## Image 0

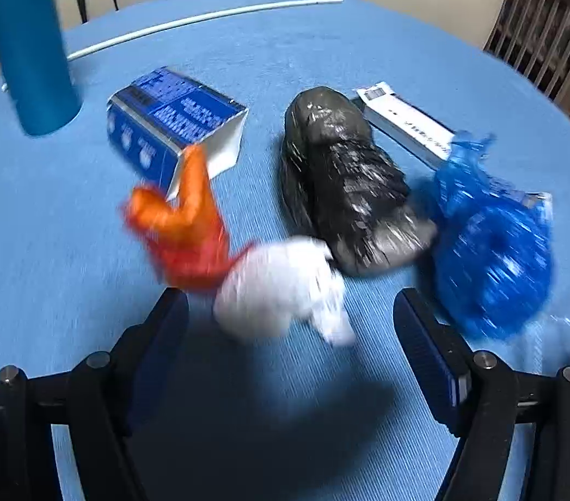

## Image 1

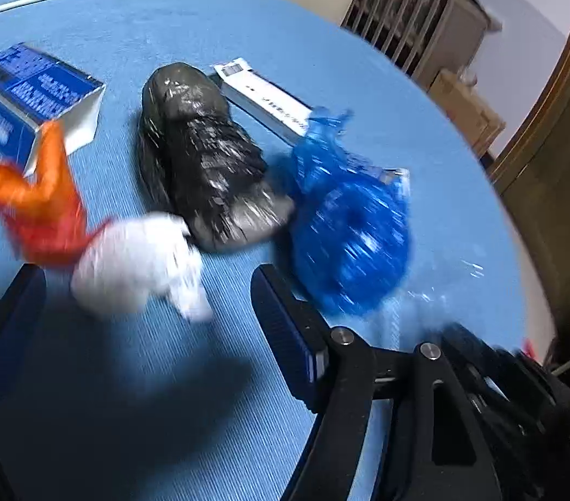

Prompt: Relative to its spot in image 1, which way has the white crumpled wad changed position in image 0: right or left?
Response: Right.

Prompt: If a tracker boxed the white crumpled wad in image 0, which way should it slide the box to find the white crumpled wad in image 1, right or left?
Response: Left.

